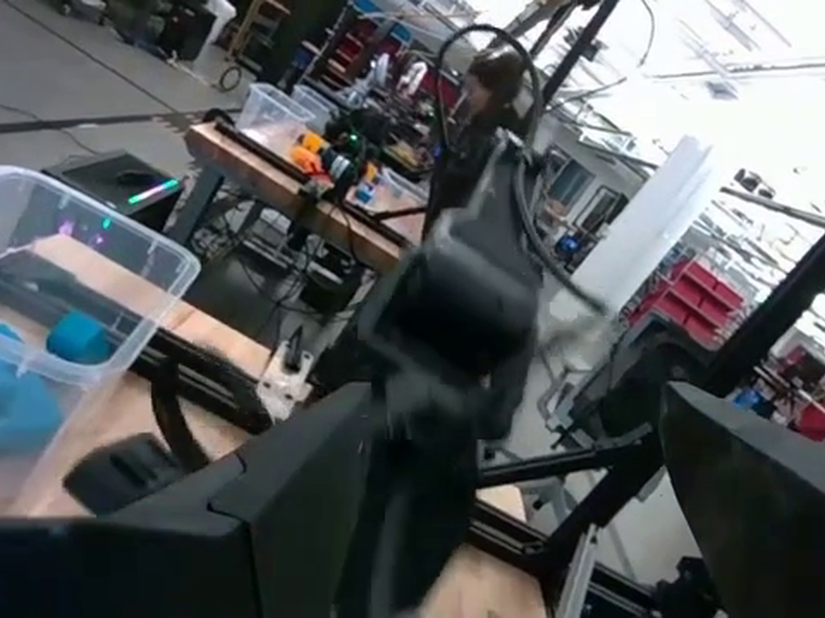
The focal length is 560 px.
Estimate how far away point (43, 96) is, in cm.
306.8
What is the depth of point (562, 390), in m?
2.56
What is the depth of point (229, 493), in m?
0.06
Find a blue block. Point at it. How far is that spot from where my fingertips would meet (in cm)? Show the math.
Where the fingertips would meet: pixel (522, 411), depth ≈ 11.0 cm
Blue block: pixel (18, 430), depth ≈ 40.5 cm
Forward = object depth - fingertip depth = 40.5 - 11.0 = 29.5 cm
Right of the fingertips ≈ -34.3 cm
Down from the fingertips ≈ 6.7 cm
Total distance = √(forward² + right² + down²) = √(29.5² + (-34.3)² + 6.7²) = 45.7 cm
